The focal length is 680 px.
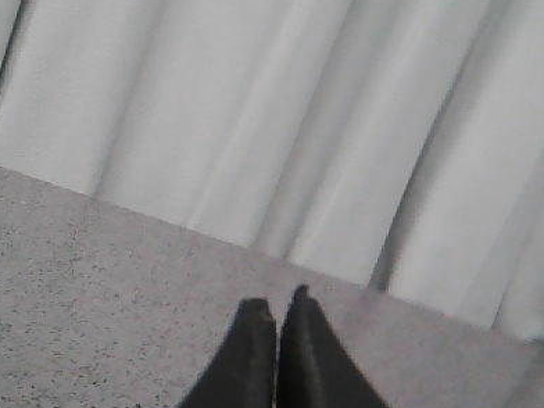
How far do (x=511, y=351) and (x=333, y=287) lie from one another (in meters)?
0.204

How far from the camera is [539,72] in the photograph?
647 mm

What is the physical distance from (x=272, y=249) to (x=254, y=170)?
96 mm

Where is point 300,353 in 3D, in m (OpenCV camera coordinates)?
(0.004, 0.020, 0.094)

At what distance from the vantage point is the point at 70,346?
1.389 ft

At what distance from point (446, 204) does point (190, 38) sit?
11.90 inches

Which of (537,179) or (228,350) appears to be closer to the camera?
(228,350)

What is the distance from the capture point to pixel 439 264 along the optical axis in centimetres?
71.3

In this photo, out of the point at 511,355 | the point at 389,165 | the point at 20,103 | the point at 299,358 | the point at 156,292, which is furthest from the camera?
the point at 511,355

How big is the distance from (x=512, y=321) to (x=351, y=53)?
379 mm

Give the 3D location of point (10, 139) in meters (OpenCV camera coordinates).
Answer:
(-0.227, -0.056, 0.597)

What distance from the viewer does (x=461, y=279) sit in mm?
718

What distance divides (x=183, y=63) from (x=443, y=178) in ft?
0.922

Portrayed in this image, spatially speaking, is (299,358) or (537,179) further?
(537,179)

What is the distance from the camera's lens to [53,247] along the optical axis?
1.702ft

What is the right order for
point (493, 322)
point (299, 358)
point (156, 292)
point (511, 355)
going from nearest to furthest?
point (299, 358) < point (156, 292) < point (511, 355) < point (493, 322)

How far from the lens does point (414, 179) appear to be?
70.6 centimetres

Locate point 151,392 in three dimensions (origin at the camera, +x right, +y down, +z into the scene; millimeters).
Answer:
(-71, 111, 417)

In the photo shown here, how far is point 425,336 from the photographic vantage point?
2.175ft

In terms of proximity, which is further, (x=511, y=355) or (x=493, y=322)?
(x=493, y=322)

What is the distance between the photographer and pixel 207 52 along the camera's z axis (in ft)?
2.021

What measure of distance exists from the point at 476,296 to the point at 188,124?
355 mm

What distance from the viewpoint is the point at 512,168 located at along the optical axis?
67.4 cm
